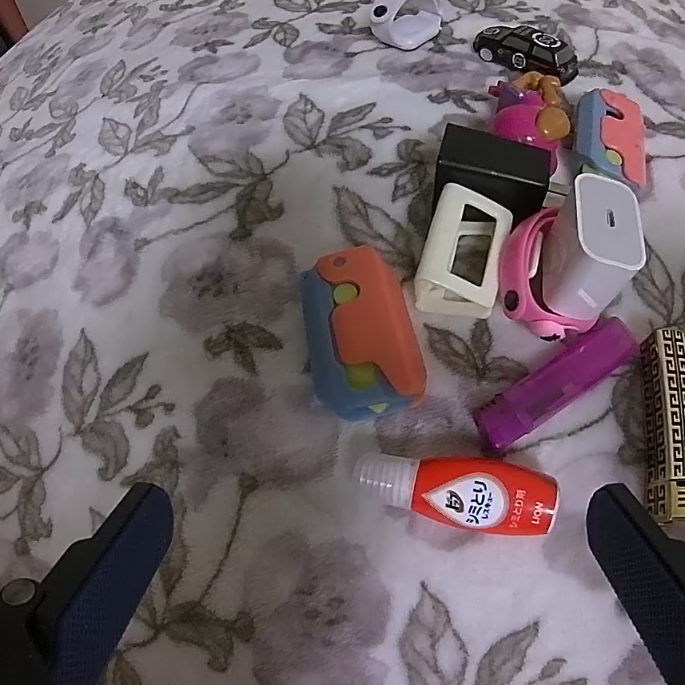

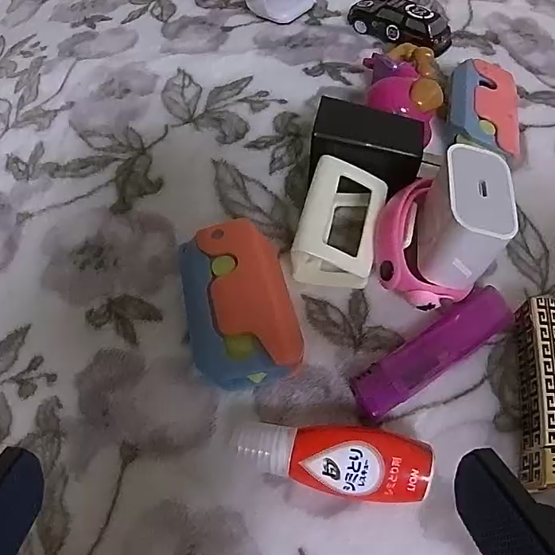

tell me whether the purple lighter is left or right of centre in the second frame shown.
right
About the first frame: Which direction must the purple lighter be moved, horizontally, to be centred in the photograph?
left
